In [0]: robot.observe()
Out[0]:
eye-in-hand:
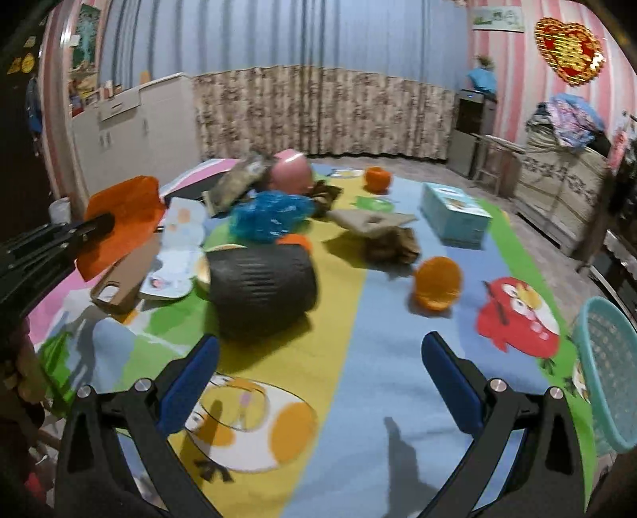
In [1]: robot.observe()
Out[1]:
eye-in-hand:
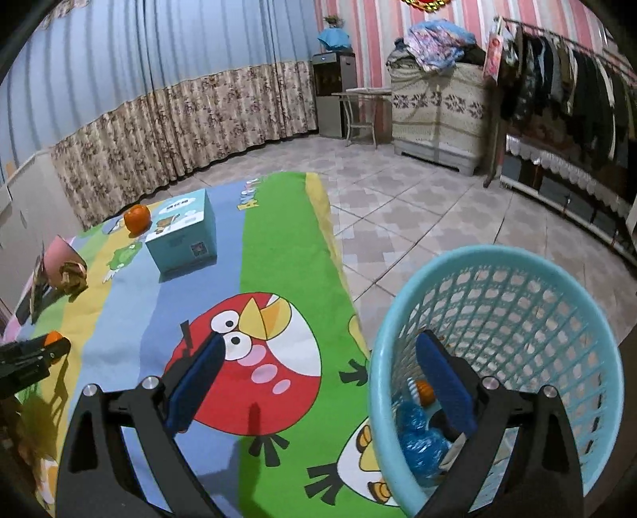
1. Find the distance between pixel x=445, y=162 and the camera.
157.9 centimetres.
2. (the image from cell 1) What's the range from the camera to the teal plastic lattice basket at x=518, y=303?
19.6 centimetres.
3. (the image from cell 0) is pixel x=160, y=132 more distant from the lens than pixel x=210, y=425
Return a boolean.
True
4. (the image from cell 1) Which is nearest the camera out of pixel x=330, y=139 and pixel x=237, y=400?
Pixel x=237, y=400.
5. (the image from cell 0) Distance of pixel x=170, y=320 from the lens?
18.6 centimetres.
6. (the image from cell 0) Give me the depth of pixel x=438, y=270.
19.6 centimetres.
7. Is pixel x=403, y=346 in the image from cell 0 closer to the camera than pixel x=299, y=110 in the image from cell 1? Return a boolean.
True
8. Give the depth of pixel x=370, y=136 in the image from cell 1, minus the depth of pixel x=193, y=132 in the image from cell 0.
76.3 centimetres.
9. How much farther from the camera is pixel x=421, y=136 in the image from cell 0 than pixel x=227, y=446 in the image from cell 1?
223.2 centimetres.
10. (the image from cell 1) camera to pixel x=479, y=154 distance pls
140.3 centimetres.
